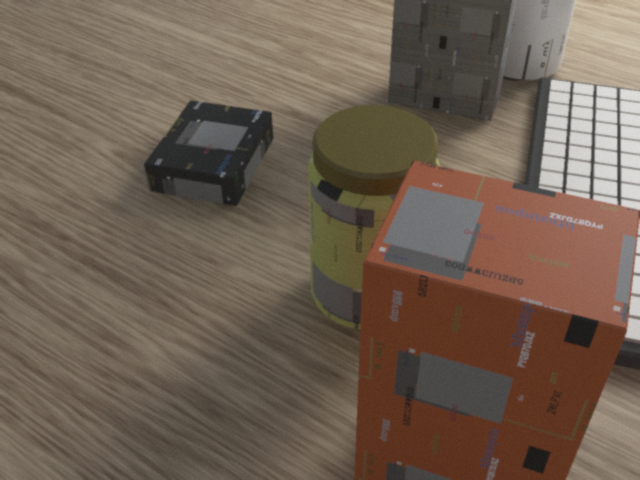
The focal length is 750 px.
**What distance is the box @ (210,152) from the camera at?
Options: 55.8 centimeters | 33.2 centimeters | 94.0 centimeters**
55.8 centimeters

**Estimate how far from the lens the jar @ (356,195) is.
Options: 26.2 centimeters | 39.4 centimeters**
39.4 centimeters

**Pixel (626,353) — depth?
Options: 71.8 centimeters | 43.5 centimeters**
43.5 centimeters

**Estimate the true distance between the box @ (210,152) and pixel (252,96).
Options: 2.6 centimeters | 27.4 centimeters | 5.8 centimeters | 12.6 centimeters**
12.6 centimeters

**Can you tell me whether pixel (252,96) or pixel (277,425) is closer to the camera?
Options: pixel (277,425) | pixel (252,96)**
pixel (277,425)

